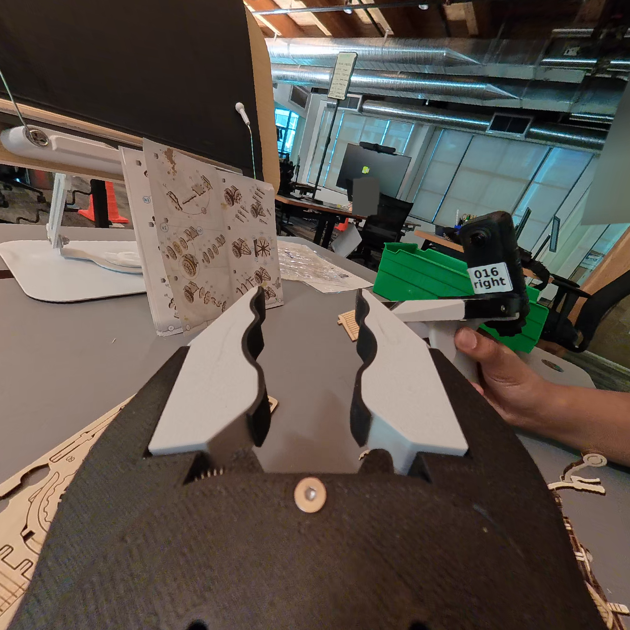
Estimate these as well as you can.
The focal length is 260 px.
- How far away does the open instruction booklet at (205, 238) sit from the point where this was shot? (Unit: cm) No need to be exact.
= 27
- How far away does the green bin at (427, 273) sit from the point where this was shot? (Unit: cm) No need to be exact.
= 48
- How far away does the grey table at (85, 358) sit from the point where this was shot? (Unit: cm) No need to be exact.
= 21
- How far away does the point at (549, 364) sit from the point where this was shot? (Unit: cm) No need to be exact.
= 48
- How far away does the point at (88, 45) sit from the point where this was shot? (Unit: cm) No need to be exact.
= 21
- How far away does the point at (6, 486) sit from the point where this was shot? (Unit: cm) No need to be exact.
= 13
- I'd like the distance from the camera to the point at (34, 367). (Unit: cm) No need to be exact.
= 19
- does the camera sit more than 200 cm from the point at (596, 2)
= Yes
